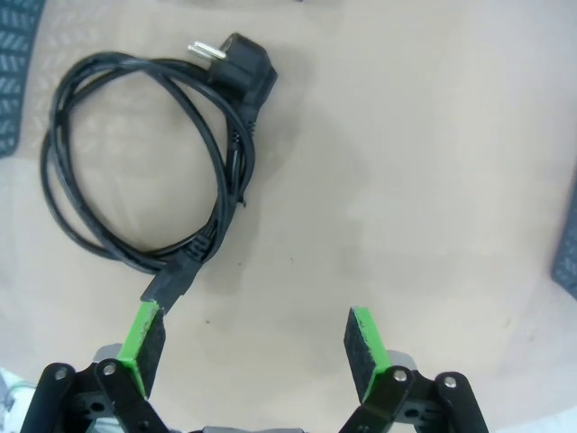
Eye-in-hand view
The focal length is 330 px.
Q1. Report the depth value at the spot at (547, 64). Report lengths in centimetres. Answer in a sentence.
A1. The scene depth at the spot at (547, 64) is 18.9 centimetres.

Q2. Depth of the spot at (106, 334) from the viewer in centimetres? Answer in a sentence.
A2. The camera is separated from the spot at (106, 334) by 25.8 centimetres.

Q3. Kindly provide the distance between the spot at (90, 161) and the spot at (547, 64). Report lengths in centimetres. Answer in a sentence.
A3. The estimated distance from the spot at (547, 64) to the spot at (90, 161) is 38.0 centimetres.

Q4. Find the depth of the spot at (356, 260). Report lengths in centimetres. Answer in a sentence.
A4. Judging by eye, the spot at (356, 260) is 23.1 centimetres from the camera.

Q5. The spot at (90, 161) is how far from the camera in centimetres? Answer in a sentence.
A5. Seen from the camera, the spot at (90, 161) lies at a depth of 21.6 centimetres.

